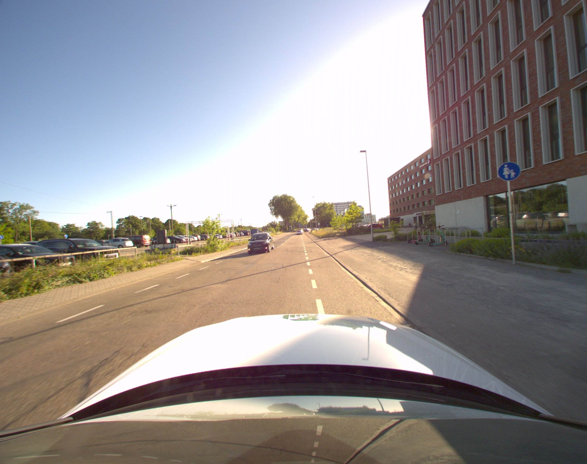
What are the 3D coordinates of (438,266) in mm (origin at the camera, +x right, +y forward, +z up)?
(4621, 7214, -1171)

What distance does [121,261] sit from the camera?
10827 millimetres

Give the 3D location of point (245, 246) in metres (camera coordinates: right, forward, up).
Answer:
(-6.14, 25.80, -1.78)

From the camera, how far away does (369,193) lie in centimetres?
2092

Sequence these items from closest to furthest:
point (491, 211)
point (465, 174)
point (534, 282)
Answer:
point (534, 282)
point (491, 211)
point (465, 174)

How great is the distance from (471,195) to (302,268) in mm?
15553

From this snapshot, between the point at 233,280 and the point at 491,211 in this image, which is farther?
the point at 491,211

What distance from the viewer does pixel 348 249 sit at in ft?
47.4

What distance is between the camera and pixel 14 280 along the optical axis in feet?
22.4

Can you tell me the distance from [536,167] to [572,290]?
37.4ft

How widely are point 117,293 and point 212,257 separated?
375 inches

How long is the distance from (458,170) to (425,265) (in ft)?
48.2

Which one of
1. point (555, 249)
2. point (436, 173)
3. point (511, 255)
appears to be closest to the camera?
point (555, 249)

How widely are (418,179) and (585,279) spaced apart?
68.5 m

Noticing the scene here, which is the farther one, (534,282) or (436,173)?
(436,173)

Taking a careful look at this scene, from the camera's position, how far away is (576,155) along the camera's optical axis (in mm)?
9918

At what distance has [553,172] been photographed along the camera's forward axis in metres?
10.9

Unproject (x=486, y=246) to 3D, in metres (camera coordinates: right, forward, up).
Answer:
(7.13, 8.30, -0.58)

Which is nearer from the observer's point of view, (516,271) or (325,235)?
(516,271)

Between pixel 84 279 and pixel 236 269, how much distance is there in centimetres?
551

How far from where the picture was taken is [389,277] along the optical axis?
6.50m

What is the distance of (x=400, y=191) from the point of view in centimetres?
7838

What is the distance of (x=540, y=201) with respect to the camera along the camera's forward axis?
19934 millimetres
